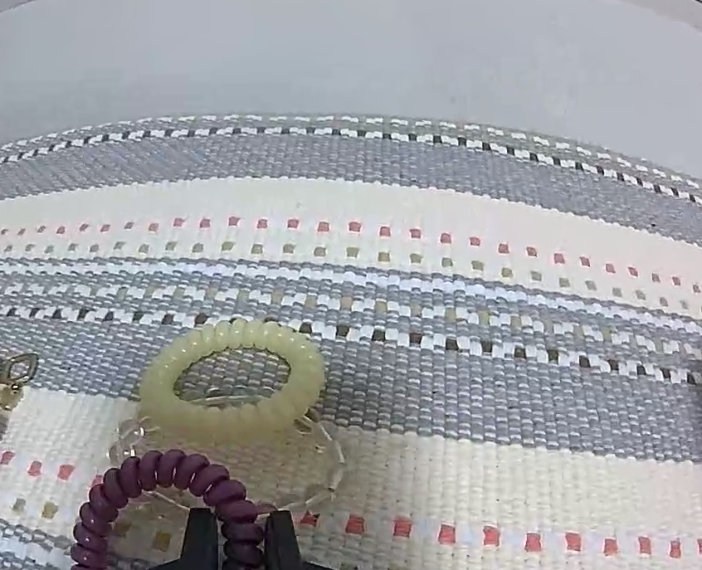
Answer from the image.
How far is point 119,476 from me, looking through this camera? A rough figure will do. approx. 115 millimeters
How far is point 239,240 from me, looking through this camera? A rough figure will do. approx. 211 millimeters
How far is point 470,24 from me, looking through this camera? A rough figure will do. approx. 242 millimeters
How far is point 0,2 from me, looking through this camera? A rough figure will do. approx. 233 millimeters
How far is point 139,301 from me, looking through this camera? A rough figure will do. approx. 187 millimeters
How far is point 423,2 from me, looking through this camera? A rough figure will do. approx. 237 millimeters
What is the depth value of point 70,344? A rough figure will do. approx. 170 millimeters
